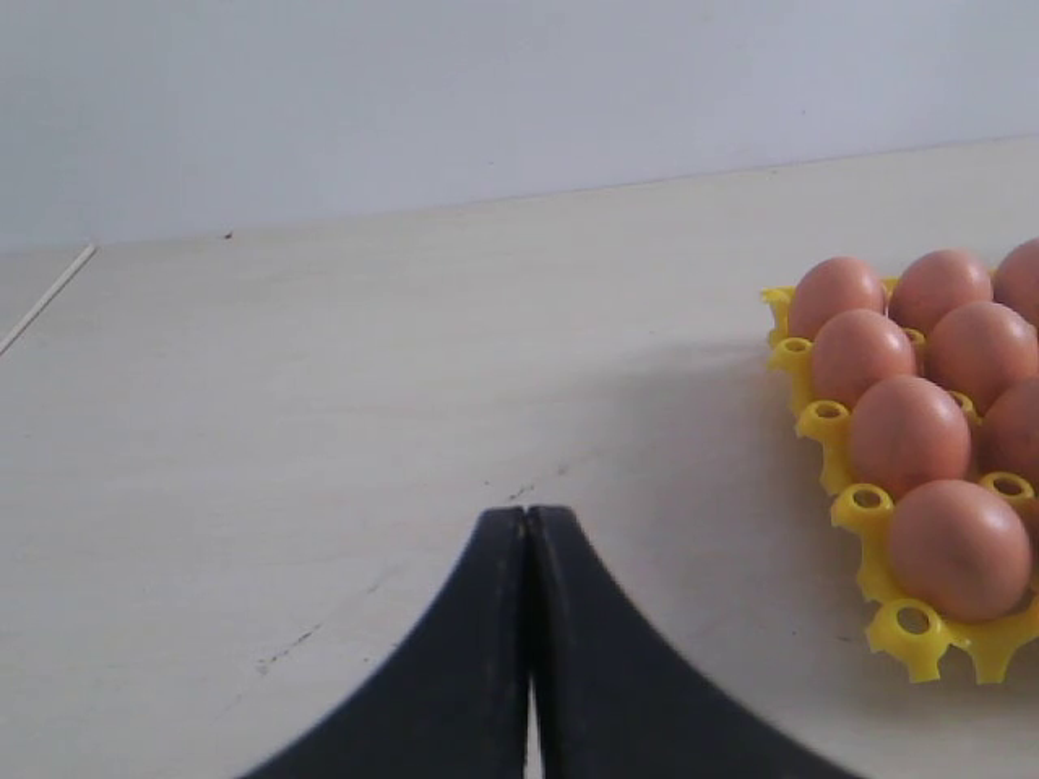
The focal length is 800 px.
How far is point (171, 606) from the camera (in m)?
0.342
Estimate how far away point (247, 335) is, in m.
0.528
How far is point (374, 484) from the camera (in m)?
0.390
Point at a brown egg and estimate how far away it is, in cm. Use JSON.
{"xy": [958, 539], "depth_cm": 25.0}
